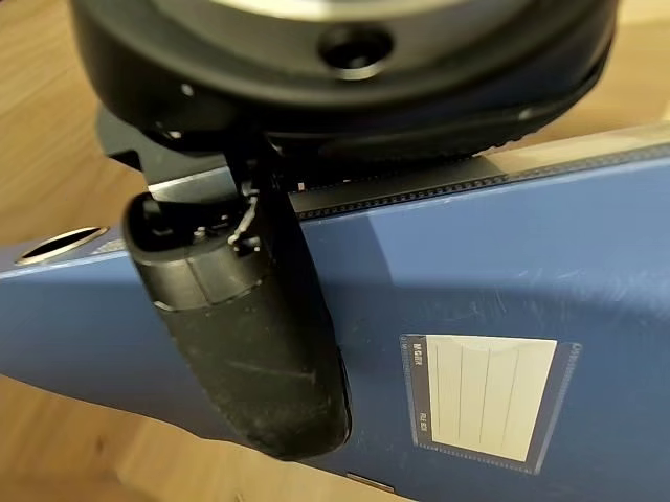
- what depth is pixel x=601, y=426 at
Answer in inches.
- The depth is 3.9 in.
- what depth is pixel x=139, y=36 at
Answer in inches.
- The depth is 1.6 in.
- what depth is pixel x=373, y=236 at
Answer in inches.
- The depth is 2.9 in.
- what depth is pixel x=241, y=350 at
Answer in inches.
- The depth is 2.5 in.
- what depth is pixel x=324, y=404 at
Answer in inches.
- The depth is 3.0 in.
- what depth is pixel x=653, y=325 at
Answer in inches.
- The depth is 3.0 in.
